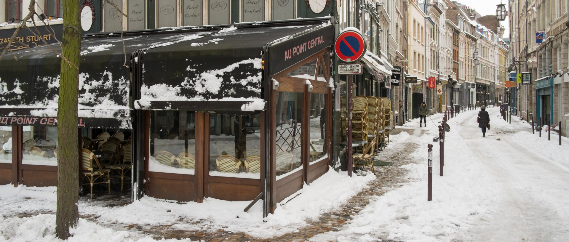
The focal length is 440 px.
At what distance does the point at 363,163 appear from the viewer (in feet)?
35.7

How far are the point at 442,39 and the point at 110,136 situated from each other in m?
48.4

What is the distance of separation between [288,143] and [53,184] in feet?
14.5

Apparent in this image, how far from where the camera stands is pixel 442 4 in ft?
161

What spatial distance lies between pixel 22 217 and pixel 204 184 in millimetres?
2653

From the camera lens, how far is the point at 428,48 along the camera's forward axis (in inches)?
1714

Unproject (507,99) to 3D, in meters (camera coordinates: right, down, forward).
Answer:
(38.84, -3.77, 76.62)

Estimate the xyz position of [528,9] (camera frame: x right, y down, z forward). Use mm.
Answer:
(17168, -7880, 30906)

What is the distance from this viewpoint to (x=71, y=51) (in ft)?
16.7

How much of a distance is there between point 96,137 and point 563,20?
20621 millimetres

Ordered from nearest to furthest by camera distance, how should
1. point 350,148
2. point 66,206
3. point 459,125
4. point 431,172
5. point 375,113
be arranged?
point 66,206
point 431,172
point 350,148
point 375,113
point 459,125

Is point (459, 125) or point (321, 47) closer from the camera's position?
point (321, 47)

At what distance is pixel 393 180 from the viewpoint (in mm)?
9664

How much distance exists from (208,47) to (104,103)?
2.05m

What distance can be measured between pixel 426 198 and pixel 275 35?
3.84 metres

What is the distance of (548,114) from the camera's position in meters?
24.9

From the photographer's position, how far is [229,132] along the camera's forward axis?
6.92 metres

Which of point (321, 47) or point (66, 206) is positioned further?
point (321, 47)

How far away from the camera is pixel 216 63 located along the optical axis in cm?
644

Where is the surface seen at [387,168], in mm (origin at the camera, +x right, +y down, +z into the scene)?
(2691, 1228, 11445)

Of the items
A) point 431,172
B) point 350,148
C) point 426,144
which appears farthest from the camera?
point 426,144

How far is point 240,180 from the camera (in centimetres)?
674

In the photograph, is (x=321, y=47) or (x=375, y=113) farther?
(x=375, y=113)
